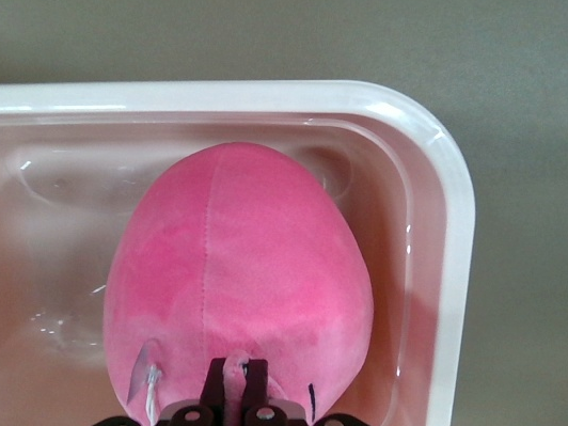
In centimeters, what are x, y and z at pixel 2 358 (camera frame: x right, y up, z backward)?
(-21.8, -11.2, -30.3)

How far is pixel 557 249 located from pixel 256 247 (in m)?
0.27

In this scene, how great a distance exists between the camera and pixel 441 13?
0.29m

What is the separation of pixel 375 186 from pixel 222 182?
14.6 centimetres

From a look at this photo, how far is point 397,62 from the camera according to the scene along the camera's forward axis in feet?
0.98

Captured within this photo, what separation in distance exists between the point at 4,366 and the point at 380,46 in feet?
1.21

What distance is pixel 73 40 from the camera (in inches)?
11.91

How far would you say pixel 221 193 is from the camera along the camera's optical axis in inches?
7.31

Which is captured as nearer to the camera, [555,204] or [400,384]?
[400,384]

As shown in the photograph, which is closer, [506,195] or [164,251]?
[164,251]

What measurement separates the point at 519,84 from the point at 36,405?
42.1cm

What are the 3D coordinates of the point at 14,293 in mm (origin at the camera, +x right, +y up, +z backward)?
(-217, -64, -318)

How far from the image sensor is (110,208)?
318mm

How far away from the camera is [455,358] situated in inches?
7.38

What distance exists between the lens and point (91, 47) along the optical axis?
0.30 meters

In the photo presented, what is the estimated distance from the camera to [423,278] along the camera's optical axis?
0.650ft

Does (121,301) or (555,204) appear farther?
(555,204)
